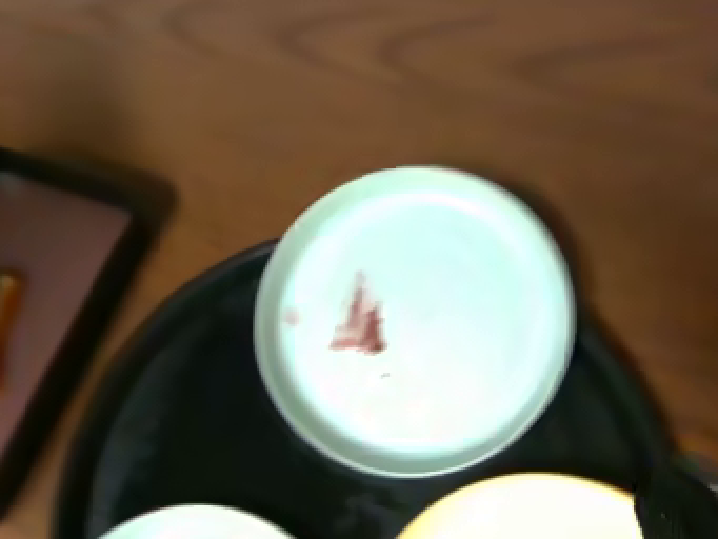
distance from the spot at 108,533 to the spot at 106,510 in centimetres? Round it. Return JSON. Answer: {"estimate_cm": 3}
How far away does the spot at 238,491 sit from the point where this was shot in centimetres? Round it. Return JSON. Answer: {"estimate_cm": 41}
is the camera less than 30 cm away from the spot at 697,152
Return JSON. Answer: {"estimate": false}
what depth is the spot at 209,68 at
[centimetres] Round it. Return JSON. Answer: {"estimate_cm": 57}
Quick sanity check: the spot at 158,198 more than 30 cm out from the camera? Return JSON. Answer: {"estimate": true}
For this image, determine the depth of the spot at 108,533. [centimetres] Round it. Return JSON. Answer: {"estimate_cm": 39}
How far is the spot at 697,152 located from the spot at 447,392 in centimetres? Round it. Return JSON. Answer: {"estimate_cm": 23}
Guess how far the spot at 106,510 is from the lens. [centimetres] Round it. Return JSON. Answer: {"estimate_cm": 42}
